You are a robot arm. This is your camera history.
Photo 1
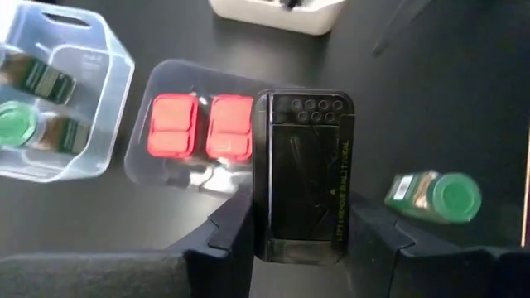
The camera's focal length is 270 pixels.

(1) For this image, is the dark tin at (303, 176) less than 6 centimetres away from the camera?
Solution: No.
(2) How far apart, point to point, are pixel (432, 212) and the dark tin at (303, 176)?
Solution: Approx. 24.1 centimetres.
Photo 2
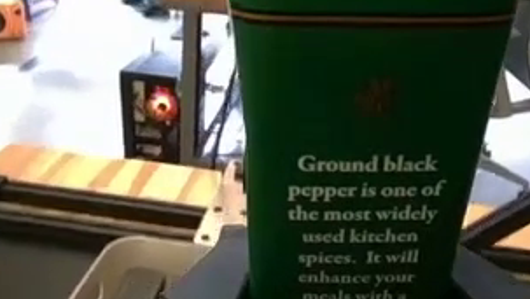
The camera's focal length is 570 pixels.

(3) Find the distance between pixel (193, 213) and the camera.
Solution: Approx. 62.6 centimetres.
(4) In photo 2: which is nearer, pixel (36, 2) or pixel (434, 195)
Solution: Pixel (434, 195).
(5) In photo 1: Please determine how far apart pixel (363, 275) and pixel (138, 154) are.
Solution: Approx. 27.8 centimetres.
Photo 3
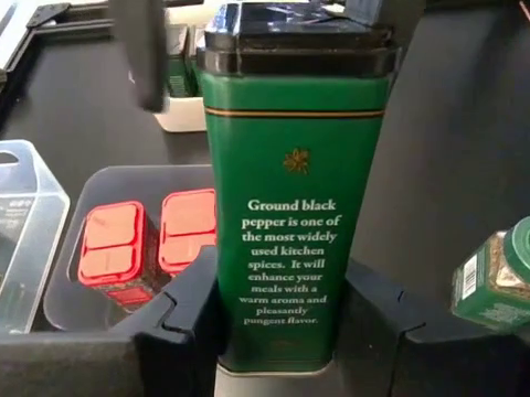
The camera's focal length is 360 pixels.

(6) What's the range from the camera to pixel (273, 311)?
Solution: Approx. 8.1 centimetres.
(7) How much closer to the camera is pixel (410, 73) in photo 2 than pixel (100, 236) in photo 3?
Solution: 19.9 centimetres.
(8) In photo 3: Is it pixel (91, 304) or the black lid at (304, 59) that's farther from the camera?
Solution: Pixel (91, 304).
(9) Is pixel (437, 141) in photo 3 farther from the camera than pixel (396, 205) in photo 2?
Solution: Yes.
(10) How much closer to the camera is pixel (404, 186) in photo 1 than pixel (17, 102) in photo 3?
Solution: 17.5 centimetres.
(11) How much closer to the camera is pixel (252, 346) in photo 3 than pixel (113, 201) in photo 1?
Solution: 26.8 centimetres.
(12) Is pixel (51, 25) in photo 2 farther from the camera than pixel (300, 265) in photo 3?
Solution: Yes.
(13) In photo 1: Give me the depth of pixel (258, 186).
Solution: Approx. 8.6 centimetres.
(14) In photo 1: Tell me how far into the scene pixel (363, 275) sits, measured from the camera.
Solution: Approx. 7.5 centimetres.
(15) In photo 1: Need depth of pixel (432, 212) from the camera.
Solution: Approx. 26.4 centimetres.
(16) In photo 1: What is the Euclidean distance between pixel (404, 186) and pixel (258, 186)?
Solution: Approx. 28.2 centimetres.
